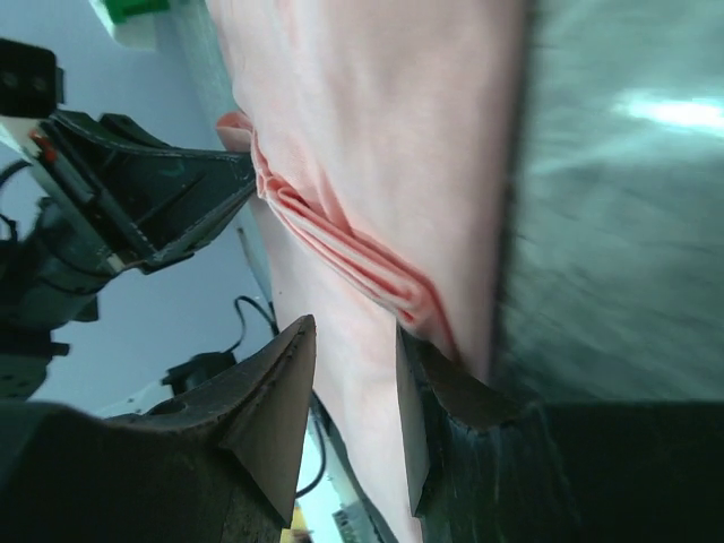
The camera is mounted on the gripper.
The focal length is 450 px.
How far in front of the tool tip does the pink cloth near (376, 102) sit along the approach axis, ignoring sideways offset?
Roughly 1 cm.
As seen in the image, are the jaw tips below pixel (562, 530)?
No.
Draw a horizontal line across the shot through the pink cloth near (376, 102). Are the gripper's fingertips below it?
Yes.
